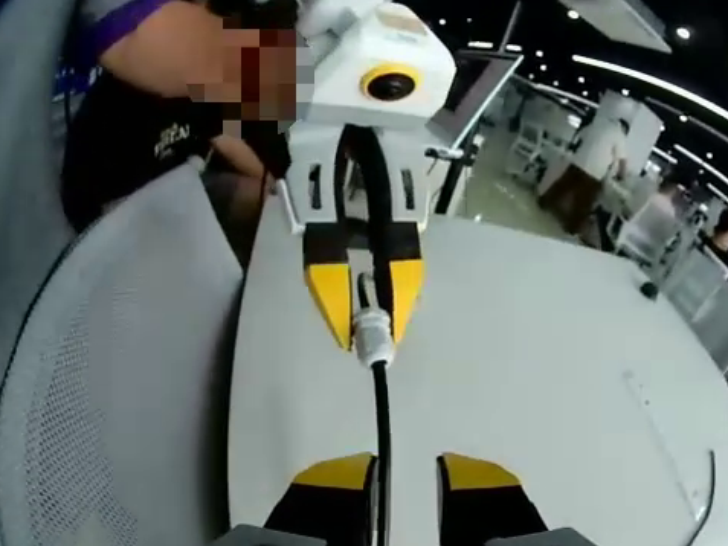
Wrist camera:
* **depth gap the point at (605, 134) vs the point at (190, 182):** 2.337 metres.
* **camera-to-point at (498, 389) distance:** 0.340 metres.
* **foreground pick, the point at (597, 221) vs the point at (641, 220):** The point at (641, 220).
